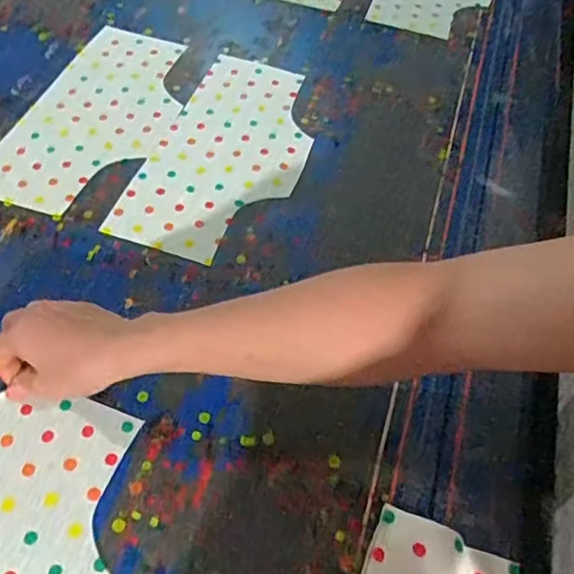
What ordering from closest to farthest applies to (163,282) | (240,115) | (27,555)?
(27,555) → (163,282) → (240,115)

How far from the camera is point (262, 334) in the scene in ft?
1.452

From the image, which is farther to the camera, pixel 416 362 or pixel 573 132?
pixel 573 132

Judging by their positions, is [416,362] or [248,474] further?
[248,474]

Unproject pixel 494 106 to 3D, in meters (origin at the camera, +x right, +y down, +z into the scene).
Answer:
(0.272, -0.238, 0.789)

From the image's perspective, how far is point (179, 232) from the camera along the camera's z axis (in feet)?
2.053

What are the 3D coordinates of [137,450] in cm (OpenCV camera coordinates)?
(-12.1, 13.2, 50.1)

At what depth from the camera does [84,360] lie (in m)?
0.469

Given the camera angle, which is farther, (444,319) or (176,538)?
(176,538)

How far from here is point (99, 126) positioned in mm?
707

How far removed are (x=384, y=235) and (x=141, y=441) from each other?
0.331 metres

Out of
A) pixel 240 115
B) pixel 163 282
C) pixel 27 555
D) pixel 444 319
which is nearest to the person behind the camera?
pixel 444 319

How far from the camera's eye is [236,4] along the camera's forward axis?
2.896 feet

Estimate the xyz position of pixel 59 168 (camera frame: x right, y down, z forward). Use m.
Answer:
(-0.249, -0.131, 0.661)

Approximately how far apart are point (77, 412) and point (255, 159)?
33.3cm

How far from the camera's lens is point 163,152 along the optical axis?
68.6 cm

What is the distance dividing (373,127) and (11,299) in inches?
17.89

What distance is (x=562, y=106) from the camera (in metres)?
0.798

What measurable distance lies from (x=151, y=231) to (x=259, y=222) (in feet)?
0.370

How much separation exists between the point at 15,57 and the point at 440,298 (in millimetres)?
650

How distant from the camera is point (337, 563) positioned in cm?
46.5

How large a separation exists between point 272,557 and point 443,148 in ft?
1.617

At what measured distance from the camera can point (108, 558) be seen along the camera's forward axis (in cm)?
45.6
